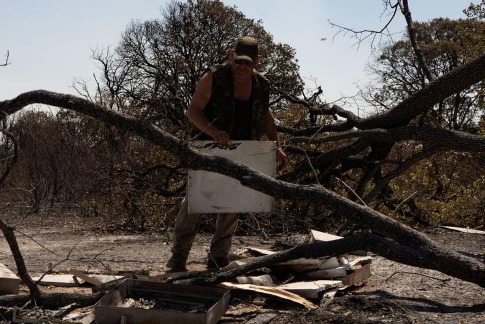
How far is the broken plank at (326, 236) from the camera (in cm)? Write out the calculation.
Endpoints: (310, 230), (342, 238)
Physical size ≈ 26.6 cm
Apparent size = √((342 - 310)² + (238 - 230)²) = 33 px
Focal length ≈ 640 px
Distance from the camera = focal length · physical size / apparent size = 640 · 26.6 / 33 = 515.9 cm
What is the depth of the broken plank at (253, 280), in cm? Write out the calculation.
Endpoints: (235, 279), (274, 281)
Physical size ≈ 27.7 cm
Apparent size = √((274 - 235)² + (281 - 279)²) = 39 px
Distance from the camera = focal length · physical size / apparent size = 640 · 27.7 / 39 = 454.6 cm
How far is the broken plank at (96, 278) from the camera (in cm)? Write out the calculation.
Endpoints: (70, 269), (123, 277)
Physical size ≈ 39.8 cm
Apparent size = √((123 - 70)² + (277 - 269)²) = 54 px
Distance from the camera = focal length · physical size / apparent size = 640 · 39.8 / 54 = 471.7 cm
